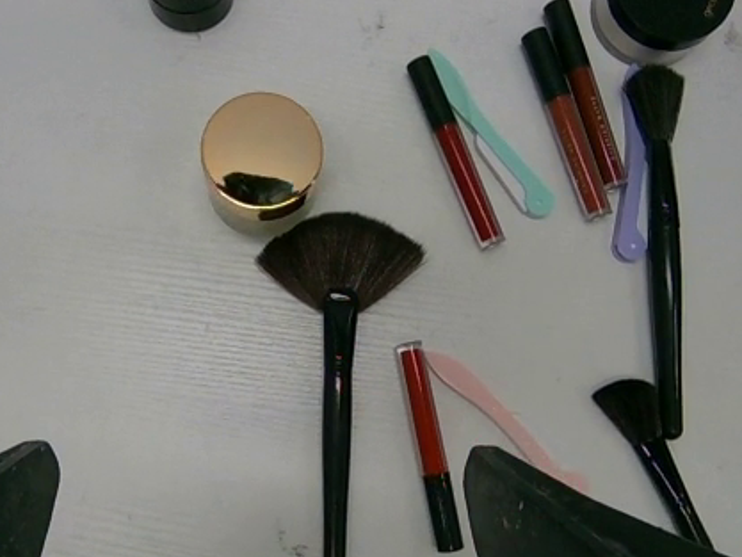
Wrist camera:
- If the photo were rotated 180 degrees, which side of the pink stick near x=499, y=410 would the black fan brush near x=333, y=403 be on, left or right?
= right
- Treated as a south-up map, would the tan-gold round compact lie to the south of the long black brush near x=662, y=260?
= yes
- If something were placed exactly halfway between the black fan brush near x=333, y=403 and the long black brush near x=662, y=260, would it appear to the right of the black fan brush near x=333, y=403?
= yes
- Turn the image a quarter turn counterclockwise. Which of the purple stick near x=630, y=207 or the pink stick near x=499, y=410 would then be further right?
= the pink stick
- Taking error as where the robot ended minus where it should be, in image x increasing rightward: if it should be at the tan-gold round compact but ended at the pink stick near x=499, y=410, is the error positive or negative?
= positive
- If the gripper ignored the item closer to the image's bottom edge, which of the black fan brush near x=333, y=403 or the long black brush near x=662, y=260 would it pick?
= the long black brush
